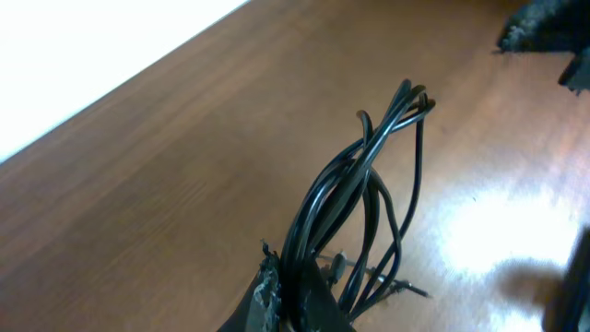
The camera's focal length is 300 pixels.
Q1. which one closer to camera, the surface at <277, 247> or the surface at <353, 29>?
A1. surface at <277, 247>

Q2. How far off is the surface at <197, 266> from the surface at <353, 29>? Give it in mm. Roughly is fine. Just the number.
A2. 528

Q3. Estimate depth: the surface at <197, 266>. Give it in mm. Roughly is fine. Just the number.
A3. 398

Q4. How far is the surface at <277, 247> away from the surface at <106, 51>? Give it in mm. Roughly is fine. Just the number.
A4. 391

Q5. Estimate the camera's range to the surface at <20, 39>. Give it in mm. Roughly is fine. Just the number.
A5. 358

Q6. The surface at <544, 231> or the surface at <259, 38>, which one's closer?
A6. surface at <544, 231>

